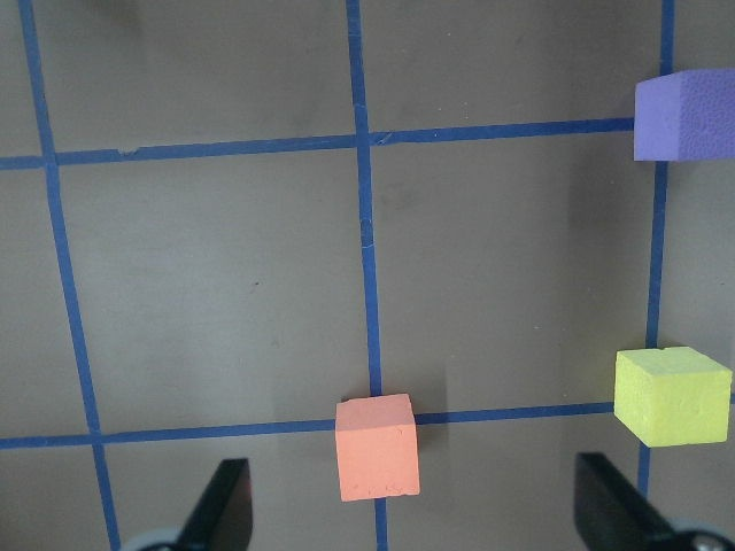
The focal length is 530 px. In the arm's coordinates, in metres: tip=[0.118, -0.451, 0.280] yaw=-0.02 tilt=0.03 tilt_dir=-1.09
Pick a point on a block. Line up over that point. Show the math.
Block: at (672, 390)
Spot straight below the gripper: (379, 297)
Error right in the image ≈ 0.216 m
Error up in the image ≈ -0.066 m
Image right, in the arm's axes = (cos(yaw), sin(yaw)) = (cos(-0.02), sin(-0.02)) = (1.000, -0.020)
Image up, in the arm's axes = (-sin(yaw), cos(yaw)) = (0.020, 1.000)
Move = error right × image right + error up × image up = 0.216 × (1.000, -0.020) + (-0.066) × (0.020, 1.000) = (0.215, -0.070) m
New position = tip + move = (0.118, -0.451) + (0.215, -0.070) = (0.333, -0.521) m
Distance to move = √(0.215² + (-0.070)²) = 0.226 m
Lined up before the move (within 0.02 m)? 0.226 ≥ 0.02, so no
